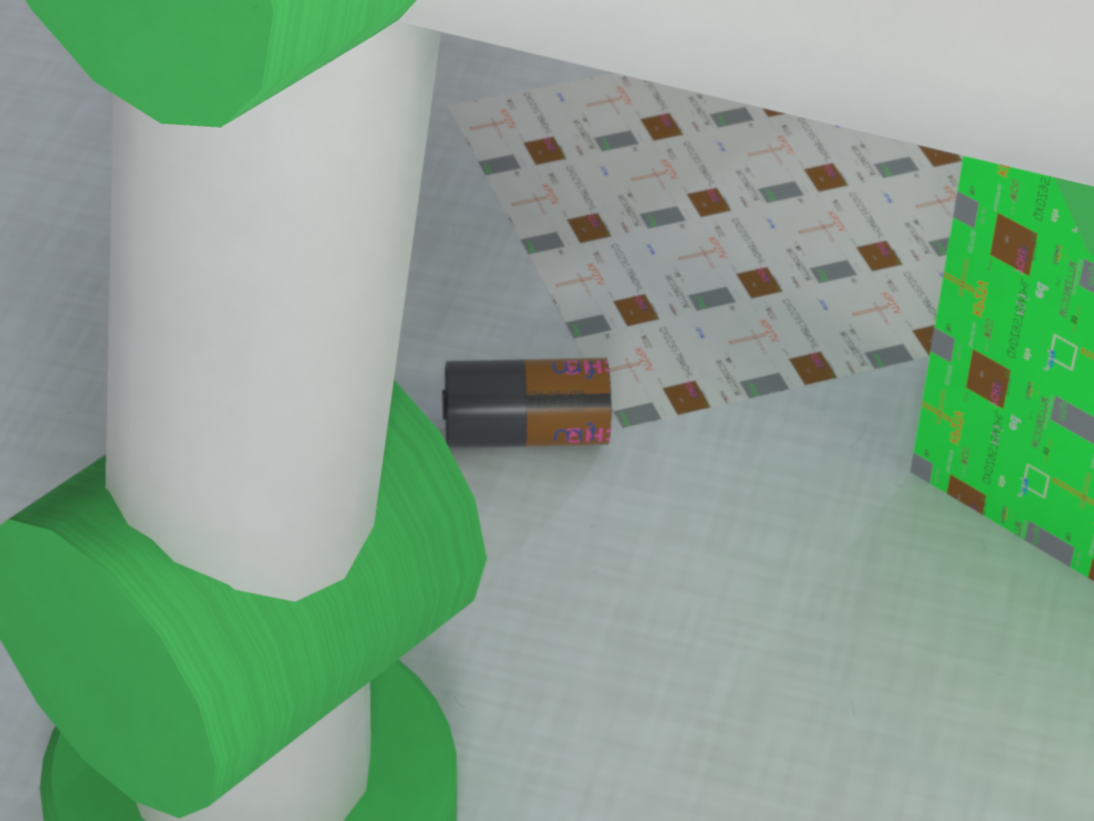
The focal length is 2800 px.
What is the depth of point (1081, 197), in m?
0.72
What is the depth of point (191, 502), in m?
0.75
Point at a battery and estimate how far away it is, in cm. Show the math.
Location: (527, 402)
Endpoints: (442, 404), (610, 400)
Apparent size = sqrt((610 - 442)^2 + (404 - 400)^2) = 168 px
Real size: about 6.2 cm
Distance = focal length * real size / apparent size = 2800 * 6.2 / 168 = 103.3 cm
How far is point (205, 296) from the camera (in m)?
0.69
